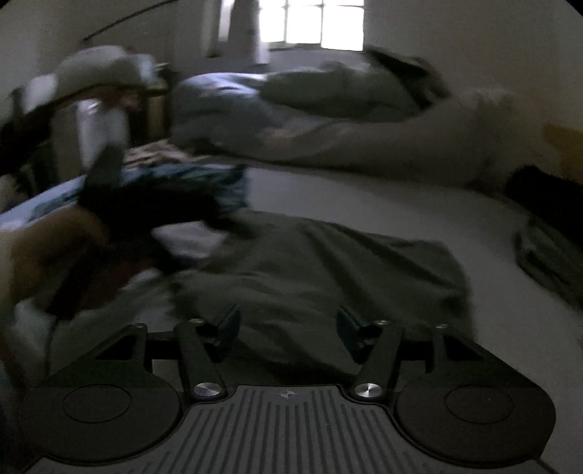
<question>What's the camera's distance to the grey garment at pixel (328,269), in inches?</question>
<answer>Looks like 12.1 inches.</answer>
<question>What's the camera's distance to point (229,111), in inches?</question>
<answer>Looks like 32.7 inches.</answer>
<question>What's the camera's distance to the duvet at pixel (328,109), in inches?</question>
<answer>Looks like 31.7 inches.</answer>
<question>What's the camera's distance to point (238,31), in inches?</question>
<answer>Looks like 43.4 inches.</answer>
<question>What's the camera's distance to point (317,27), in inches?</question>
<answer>Looks like 45.0 inches.</answer>
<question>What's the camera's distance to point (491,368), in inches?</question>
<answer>Looks like 2.1 inches.</answer>
